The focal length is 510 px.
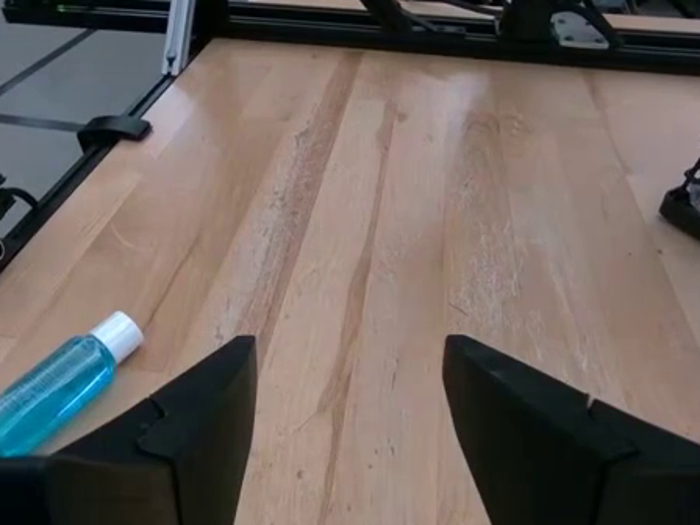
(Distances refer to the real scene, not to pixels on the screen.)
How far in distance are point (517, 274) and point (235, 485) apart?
280mm

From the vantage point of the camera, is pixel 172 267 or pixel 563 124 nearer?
pixel 172 267

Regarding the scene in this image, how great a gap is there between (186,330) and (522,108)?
1.257 ft

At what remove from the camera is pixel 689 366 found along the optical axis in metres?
0.289

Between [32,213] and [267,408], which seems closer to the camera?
[267,408]

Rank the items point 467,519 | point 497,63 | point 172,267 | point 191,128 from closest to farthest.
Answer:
1. point 467,519
2. point 172,267
3. point 191,128
4. point 497,63

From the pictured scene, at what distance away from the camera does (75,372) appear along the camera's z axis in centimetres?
23.4

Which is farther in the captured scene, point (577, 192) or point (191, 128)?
point (191, 128)

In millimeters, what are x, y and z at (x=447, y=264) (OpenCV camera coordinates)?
(62, 2, 335)

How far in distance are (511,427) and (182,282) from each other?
26.2 cm

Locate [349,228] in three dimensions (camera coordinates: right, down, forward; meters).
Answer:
(-0.002, -0.023, 0.355)

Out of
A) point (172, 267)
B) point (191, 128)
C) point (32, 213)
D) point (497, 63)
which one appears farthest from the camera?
point (497, 63)

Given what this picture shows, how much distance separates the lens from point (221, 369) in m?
0.084

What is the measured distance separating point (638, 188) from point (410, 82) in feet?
0.783

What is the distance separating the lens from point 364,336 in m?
0.287

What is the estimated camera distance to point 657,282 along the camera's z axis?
335 mm

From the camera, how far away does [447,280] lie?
0.324m

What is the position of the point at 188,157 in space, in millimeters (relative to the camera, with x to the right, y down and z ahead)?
(-135, -87, 410)

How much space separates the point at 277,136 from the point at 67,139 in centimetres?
188.0

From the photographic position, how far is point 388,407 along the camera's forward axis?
0.256 meters

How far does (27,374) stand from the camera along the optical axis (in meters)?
0.232

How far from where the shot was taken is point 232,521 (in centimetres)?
8.4

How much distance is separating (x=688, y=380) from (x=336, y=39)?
0.484 m
